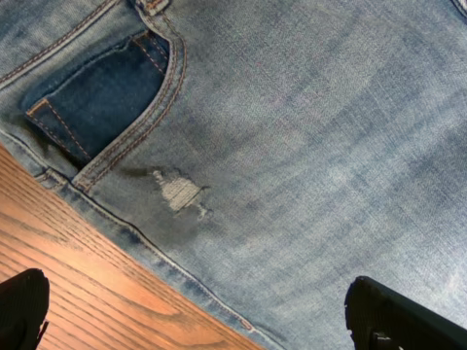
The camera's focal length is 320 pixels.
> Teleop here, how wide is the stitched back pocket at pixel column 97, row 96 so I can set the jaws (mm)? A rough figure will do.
Just about 39 millimetres.
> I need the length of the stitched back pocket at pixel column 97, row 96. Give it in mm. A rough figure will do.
Looks like 80 millimetres.
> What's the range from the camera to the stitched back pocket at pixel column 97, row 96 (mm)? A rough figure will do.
Looks like 167 millimetres.
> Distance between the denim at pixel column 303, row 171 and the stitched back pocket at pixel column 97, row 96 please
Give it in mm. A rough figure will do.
I get 122 millimetres.
